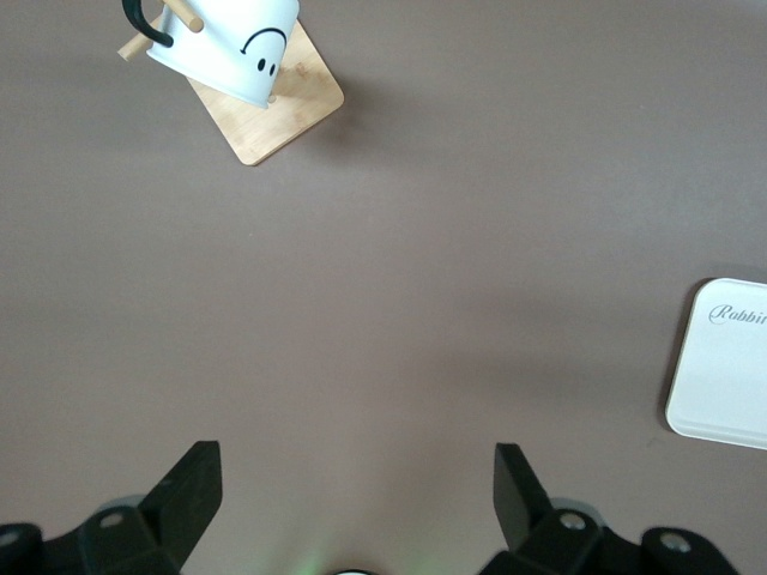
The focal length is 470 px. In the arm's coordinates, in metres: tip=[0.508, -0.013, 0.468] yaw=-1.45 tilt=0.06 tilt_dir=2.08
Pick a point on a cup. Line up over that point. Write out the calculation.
Cup: at (235, 54)
Going straight down, the gripper lands at: (399, 299)
Offset right in the picture ≈ -0.098 m
Offset up in the picture ≈ 0.206 m
Picture right, in the arm's axes = (cos(yaw), sin(yaw)) = (cos(-1.45), sin(-1.45)) = (0.121, -0.993)
Picture up, in the arm's axes = (-sin(yaw), cos(yaw)) = (0.993, 0.121)
Move = offset right × picture right + offset up × picture up = -0.098 × (0.121, -0.993) + 0.206 × (0.993, 0.121) = (0.193, 0.122) m
New position = tip + move = (0.508, -0.013) + (0.193, 0.122) = (0.701, 0.109) m
Length of the move = √(0.193² + 0.122²) = 0.228 m
Lined up already (within 0.02 m)? 0.228 ≥ 0.02, so no
